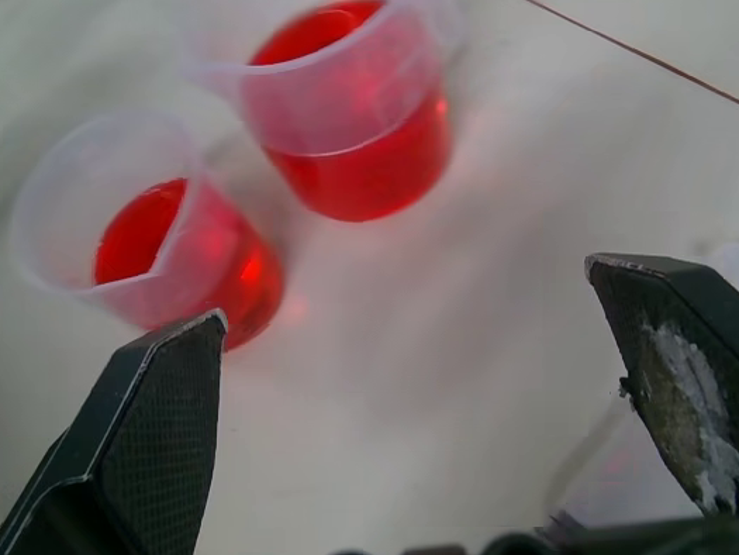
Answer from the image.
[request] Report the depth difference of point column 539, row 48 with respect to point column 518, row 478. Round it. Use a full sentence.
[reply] Point column 539, row 48 is more remote from the camera than point column 518, row 478 by 8cm.
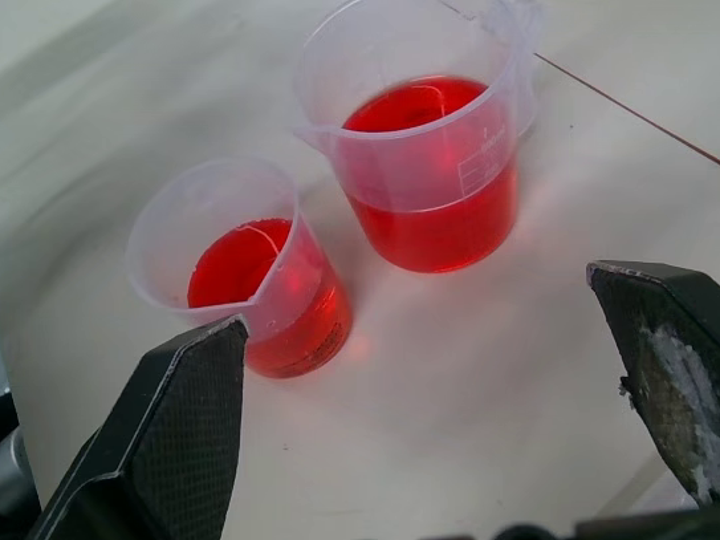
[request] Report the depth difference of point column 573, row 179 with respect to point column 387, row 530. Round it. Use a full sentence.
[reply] Point column 573, row 179 is more remote from the camera than point column 387, row 530 by 7cm.
